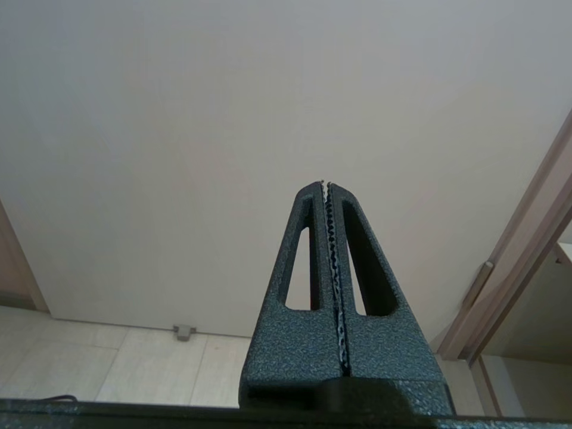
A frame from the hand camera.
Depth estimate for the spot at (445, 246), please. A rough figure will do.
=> About 0.67 metres
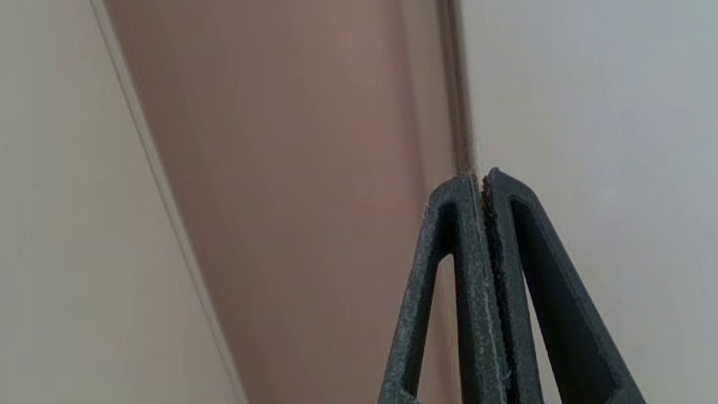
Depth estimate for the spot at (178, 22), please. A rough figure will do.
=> About 0.65 metres
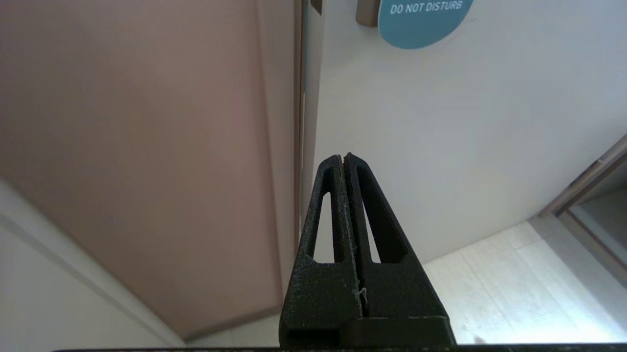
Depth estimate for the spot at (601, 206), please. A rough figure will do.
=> About 1.10 metres
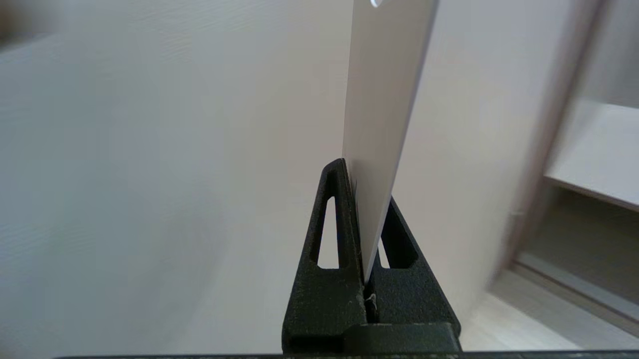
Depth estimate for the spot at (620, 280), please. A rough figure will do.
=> About 0.88 metres
